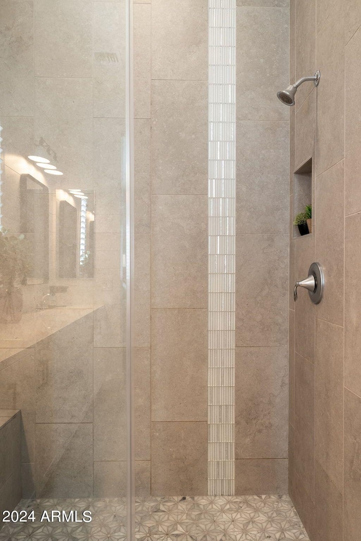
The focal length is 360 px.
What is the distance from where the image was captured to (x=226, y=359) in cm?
170

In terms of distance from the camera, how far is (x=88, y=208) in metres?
0.62

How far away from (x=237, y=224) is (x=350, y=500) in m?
1.12

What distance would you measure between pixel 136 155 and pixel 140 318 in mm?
761

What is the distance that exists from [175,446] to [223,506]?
1.07 feet

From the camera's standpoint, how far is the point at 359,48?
3.28 feet

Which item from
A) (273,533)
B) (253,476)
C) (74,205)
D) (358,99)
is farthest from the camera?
(253,476)

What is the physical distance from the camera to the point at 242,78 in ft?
5.48

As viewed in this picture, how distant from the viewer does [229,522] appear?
1497 millimetres

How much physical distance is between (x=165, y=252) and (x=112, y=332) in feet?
3.04

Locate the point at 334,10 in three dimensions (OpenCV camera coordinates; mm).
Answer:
(506, -853, 1173)

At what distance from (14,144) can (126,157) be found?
1.63 ft

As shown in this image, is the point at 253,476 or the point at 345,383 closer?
the point at 345,383

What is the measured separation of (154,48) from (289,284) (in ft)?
4.17

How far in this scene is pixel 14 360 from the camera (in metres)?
0.44

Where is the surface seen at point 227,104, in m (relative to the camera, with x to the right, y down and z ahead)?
(0.22, -0.78, 1.67)

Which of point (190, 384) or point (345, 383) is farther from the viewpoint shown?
point (190, 384)

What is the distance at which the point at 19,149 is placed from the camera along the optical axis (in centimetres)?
44

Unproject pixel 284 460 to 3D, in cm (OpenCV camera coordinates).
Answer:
(50, 91, 170)

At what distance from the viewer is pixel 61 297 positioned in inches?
21.3

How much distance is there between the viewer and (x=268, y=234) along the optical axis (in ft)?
5.56

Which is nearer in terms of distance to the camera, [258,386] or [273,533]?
[273,533]

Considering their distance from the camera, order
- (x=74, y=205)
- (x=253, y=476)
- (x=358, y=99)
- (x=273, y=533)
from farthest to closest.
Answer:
(x=253, y=476), (x=273, y=533), (x=358, y=99), (x=74, y=205)
